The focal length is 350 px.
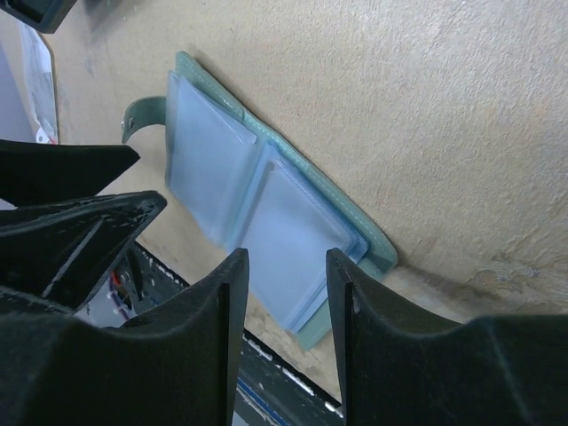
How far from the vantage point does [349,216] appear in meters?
0.152

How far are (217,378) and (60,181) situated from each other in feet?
0.668

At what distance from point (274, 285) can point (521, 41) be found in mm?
156

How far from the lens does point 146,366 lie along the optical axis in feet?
0.167

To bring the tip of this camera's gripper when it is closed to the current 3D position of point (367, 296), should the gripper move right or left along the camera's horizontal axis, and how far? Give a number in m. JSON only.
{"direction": "right", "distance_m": 0.021}

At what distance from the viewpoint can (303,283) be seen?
0.599 ft

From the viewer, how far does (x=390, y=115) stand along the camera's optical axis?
126 millimetres

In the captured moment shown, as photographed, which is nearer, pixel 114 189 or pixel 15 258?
pixel 15 258

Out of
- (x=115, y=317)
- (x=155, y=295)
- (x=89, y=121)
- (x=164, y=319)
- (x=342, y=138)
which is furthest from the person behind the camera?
(x=115, y=317)

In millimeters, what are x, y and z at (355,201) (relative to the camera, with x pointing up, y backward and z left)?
(7, -151, -28)

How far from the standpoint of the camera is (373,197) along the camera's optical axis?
0.144 meters

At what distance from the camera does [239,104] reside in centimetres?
17.5

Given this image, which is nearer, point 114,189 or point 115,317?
point 114,189

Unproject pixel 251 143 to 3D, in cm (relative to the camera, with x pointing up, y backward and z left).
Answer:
(3.7, -17.2, 1.9)

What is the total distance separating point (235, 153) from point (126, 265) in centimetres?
29.0

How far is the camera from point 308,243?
16.9 centimetres

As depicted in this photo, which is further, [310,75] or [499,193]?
[310,75]

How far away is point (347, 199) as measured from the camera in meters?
0.153

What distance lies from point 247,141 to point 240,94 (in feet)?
0.088

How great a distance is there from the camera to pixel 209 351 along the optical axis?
7.6cm

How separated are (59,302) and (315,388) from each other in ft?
0.531

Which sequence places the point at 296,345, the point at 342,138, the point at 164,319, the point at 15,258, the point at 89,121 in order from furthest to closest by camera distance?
the point at 89,121
the point at 296,345
the point at 15,258
the point at 342,138
the point at 164,319

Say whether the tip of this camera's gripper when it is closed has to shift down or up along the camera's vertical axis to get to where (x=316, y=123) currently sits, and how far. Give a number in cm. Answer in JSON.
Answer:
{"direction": "up", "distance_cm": 5.7}

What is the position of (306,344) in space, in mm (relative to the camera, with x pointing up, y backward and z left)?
(-76, -209, -10)

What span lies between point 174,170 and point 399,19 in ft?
0.559

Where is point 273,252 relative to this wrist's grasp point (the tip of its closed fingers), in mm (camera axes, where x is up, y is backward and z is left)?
(-3, -42, 8)

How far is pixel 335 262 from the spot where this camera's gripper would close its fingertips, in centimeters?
3.2
